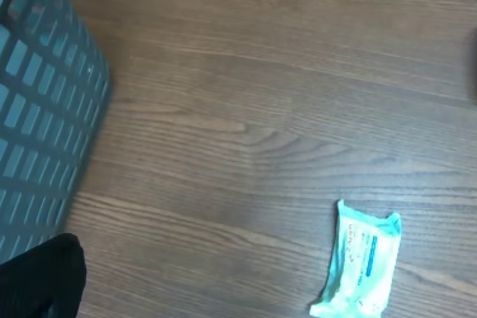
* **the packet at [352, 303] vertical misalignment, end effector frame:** Down by 29.6 centimetres.
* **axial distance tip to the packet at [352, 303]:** 22.8 centimetres.
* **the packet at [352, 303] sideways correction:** Right by 6.1 centimetres.
